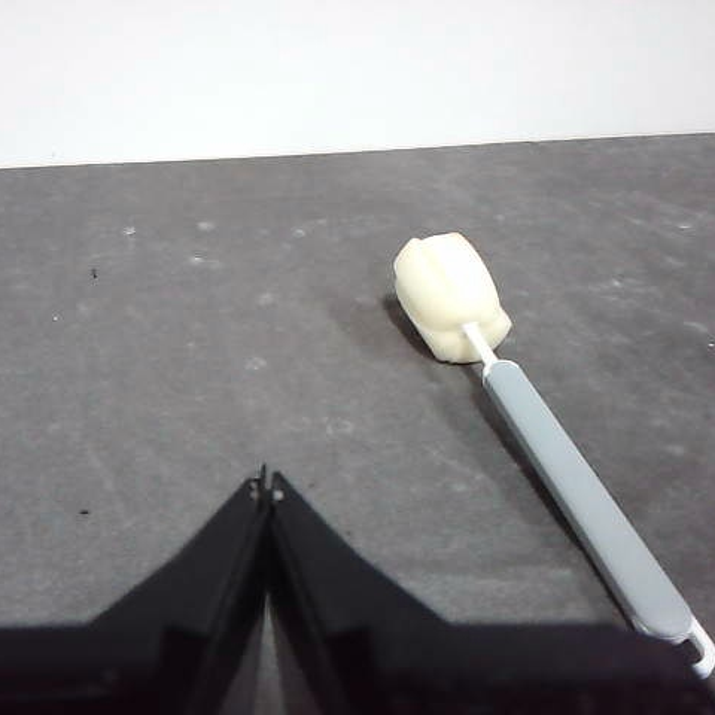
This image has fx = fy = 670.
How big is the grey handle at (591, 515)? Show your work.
Actual size ≈ 14.7 cm
Edges: (487, 367), (679, 640)
Apparent size = √((679 − 487)² + (640 − 367)²) = 334 px
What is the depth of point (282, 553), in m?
0.099
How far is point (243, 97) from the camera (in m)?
0.709
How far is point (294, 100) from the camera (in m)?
0.721
